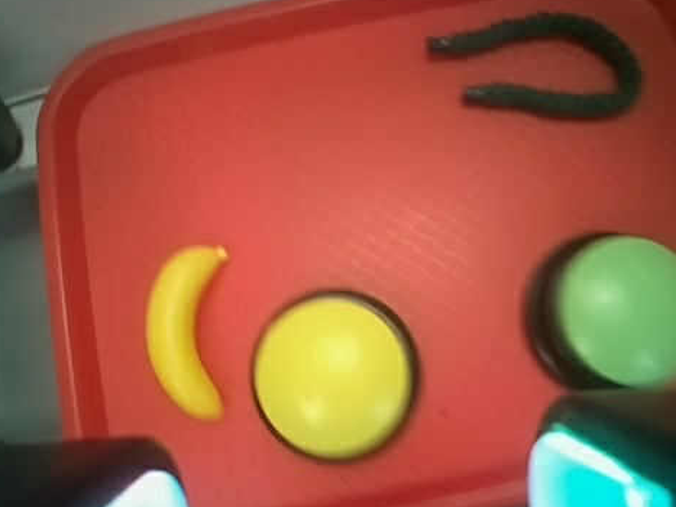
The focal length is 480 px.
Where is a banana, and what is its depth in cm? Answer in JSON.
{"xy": [184, 329], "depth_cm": 23.8}
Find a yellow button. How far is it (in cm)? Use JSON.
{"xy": [333, 373], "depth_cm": 21.8}
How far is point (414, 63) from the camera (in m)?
0.275
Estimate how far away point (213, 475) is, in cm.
24.4
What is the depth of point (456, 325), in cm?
25.3
